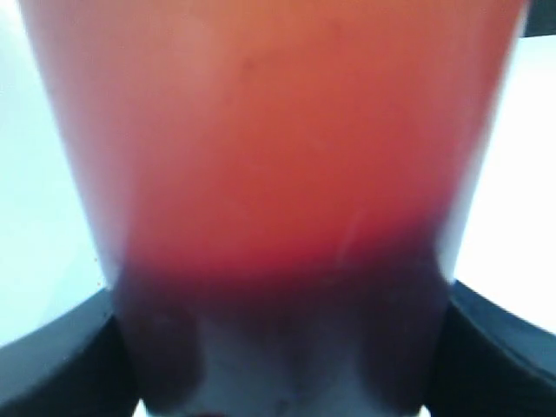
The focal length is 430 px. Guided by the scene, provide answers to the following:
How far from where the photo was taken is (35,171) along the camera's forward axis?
443 millimetres

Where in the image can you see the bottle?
[270,156]

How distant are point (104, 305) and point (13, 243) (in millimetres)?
407

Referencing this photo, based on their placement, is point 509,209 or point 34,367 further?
point 509,209

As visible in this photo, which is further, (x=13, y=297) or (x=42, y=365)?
(x=13, y=297)

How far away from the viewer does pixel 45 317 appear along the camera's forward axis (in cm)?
46.5

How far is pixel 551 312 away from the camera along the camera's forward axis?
38.2 cm

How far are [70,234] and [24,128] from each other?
124 millimetres

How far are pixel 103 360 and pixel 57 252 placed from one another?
0.441 metres

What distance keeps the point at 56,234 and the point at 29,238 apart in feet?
0.093

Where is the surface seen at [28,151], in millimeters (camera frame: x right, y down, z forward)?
(-251, -38, 436)

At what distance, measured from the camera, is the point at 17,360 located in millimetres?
69

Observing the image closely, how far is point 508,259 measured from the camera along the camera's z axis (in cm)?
43.2

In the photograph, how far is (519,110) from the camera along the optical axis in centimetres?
57.9

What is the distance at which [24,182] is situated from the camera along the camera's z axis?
43.5 cm

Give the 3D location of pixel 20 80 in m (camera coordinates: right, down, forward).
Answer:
(-0.253, -0.108, 0.428)

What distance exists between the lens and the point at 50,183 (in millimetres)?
458

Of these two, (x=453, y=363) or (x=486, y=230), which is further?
(x=486, y=230)
